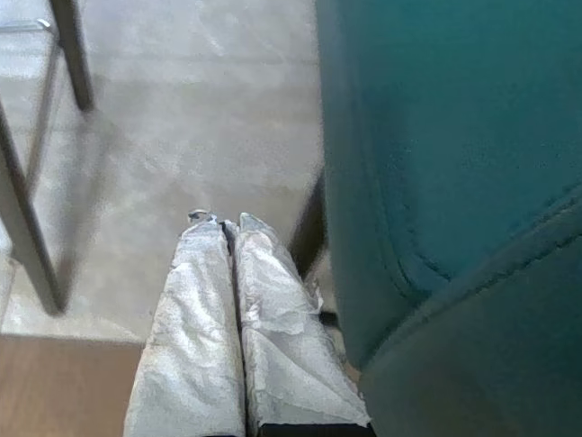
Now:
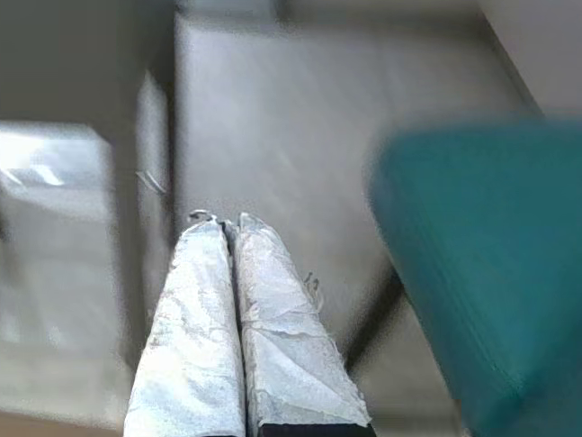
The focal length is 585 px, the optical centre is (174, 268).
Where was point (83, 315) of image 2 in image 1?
out of view
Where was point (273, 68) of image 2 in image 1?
out of view
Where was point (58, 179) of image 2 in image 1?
out of view
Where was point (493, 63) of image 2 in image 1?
out of view
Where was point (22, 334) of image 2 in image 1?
out of view
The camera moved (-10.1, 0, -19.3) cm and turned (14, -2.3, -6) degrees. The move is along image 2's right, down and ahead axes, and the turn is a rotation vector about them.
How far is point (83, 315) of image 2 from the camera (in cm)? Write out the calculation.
In image 1: out of view, so can't triangulate
Estimated depth ≈ 114.1 cm
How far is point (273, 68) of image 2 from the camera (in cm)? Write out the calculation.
In image 1: out of view, so can't triangulate
Estimated depth ≈ 192.2 cm
